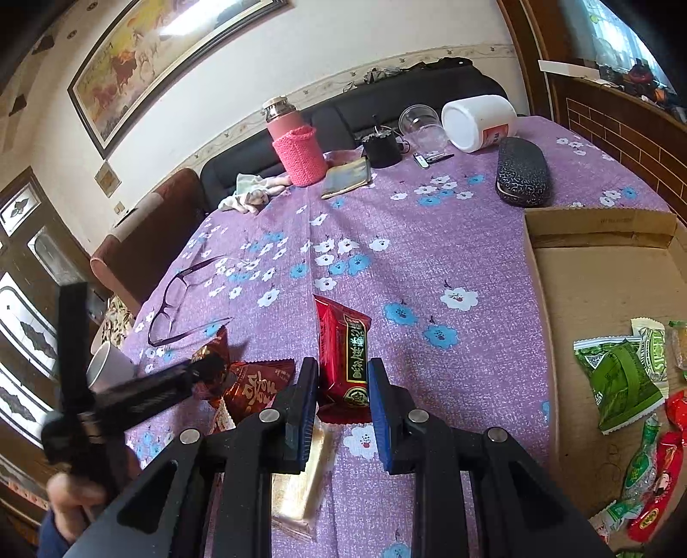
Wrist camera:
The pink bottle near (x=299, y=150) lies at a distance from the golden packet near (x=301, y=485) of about 48.0 centimeters.
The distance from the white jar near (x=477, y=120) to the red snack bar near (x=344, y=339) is 35.8 centimeters.
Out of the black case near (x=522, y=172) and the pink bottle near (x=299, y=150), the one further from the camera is the pink bottle.
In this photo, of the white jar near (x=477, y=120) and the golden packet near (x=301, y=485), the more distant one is the white jar.
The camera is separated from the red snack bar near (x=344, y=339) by 12.1 centimeters.
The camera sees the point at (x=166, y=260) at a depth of 125.9 centimeters.
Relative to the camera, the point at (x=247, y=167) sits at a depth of 133.9 centimeters.
